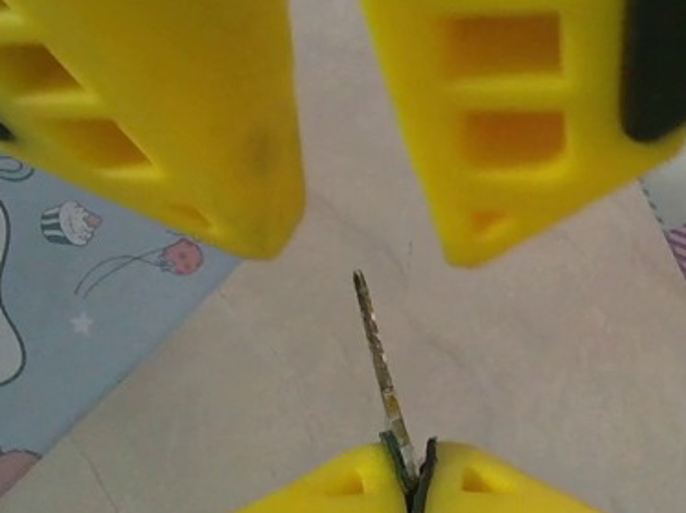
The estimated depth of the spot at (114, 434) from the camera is 278 mm.
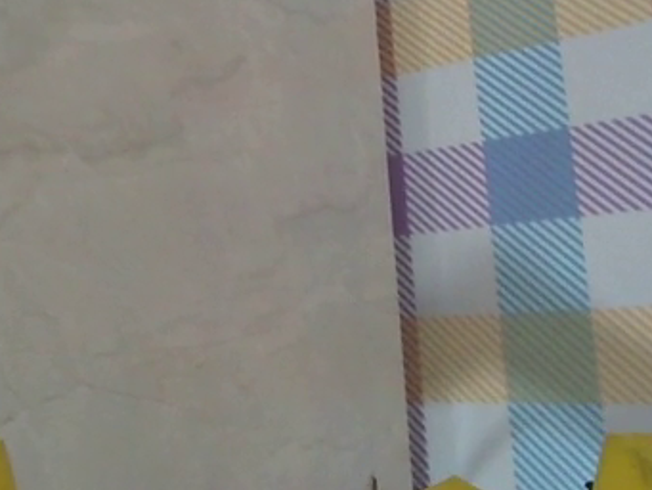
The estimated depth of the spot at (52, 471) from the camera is 366 mm.
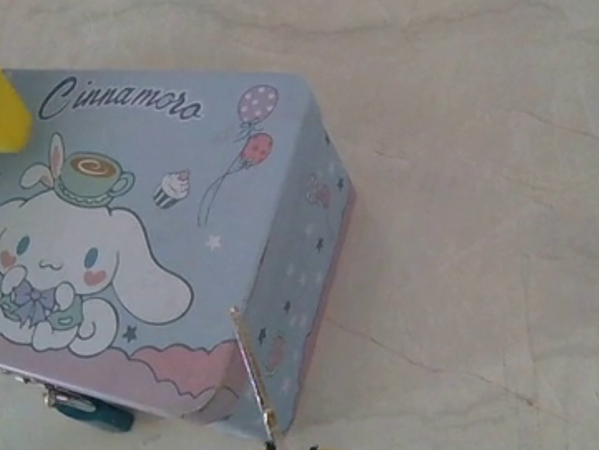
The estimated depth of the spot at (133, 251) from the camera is 232 mm.
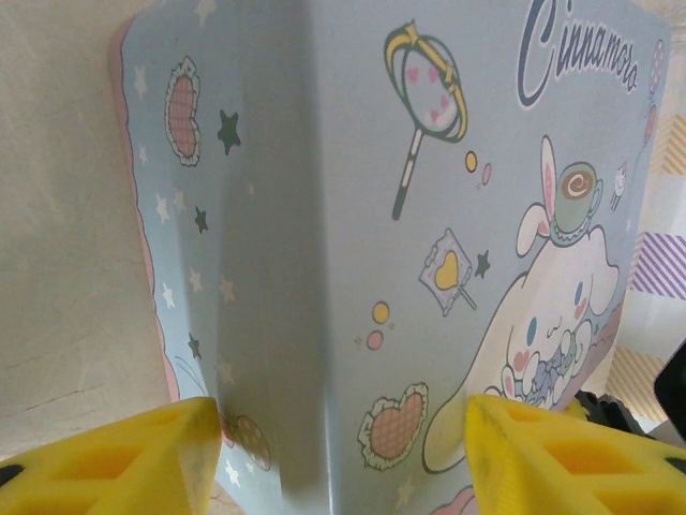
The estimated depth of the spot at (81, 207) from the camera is 98 mm.
